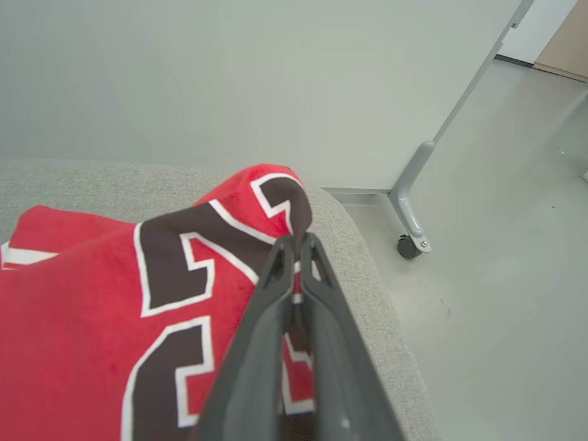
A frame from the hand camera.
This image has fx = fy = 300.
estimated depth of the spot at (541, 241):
37.0in.
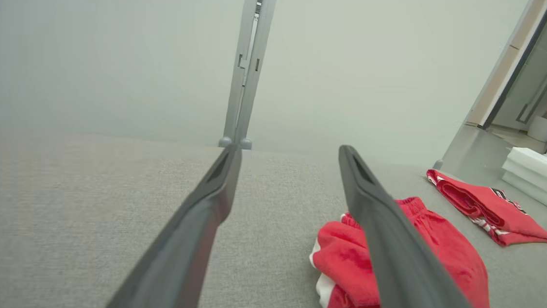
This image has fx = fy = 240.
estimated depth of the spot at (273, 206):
12.9in.
